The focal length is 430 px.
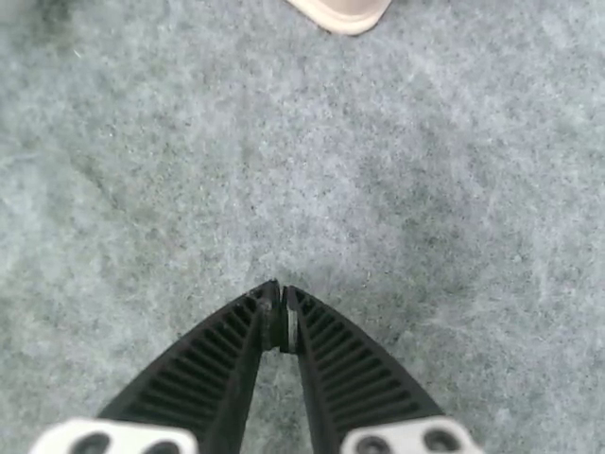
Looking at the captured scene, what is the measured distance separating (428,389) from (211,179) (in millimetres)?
110

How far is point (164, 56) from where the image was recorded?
0.486ft

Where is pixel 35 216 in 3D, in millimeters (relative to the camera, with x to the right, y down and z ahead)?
(-84, -3, 129)

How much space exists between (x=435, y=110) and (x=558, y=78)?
6.9 cm

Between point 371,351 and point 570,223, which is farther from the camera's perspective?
point 570,223

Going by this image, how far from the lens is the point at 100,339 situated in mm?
130

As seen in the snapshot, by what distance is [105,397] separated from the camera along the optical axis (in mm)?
128

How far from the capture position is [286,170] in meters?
0.156

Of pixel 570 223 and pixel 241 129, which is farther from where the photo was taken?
pixel 570 223

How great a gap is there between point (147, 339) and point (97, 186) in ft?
0.166

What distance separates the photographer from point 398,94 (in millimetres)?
174

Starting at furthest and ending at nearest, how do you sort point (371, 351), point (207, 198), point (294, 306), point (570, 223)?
point (570, 223) → point (207, 198) → point (294, 306) → point (371, 351)

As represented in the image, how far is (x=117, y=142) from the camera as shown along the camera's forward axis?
0.140m

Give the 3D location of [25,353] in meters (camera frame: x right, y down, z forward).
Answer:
(-0.083, 0.036, 0.123)

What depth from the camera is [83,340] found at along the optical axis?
0.128 metres

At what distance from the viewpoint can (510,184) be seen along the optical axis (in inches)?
7.19

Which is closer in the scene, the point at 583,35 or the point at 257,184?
the point at 257,184

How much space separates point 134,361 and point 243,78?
10.3 centimetres

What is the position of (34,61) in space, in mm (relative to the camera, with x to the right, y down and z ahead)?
(-88, -53, 136)

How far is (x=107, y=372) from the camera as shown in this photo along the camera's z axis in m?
0.129

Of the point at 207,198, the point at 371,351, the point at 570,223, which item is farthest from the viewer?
the point at 570,223

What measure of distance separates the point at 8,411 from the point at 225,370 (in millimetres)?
76

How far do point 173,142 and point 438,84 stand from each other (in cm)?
11.0
